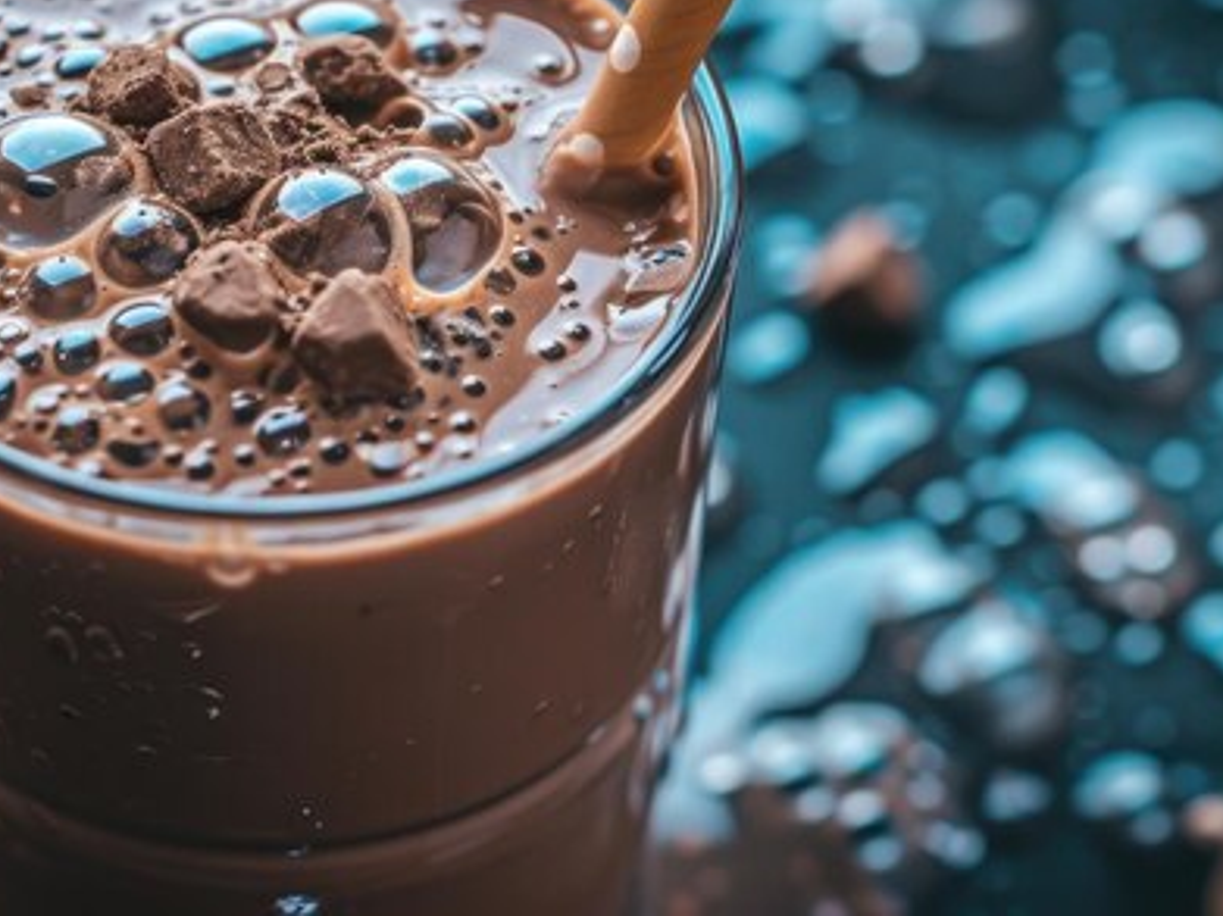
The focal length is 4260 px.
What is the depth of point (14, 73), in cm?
37.4
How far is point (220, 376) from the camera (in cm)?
34.4
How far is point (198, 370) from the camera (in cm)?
34.4
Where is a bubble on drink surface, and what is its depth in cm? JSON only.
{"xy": [45, 176], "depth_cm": 35.7}
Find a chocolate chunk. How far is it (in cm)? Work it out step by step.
Location: (867, 282)
Edges: (846, 220), (886, 345)
Span in the image = sqrt((886 - 846)^2 + (345 - 220)^2) = 131 px
Physical span: about 1.5 cm
Distance from the camera = focal length * physical span / span in the image = 4260 * 1.5 / 131 = 48.8 cm
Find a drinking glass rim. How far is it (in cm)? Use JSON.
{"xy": [189, 498], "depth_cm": 33.2}
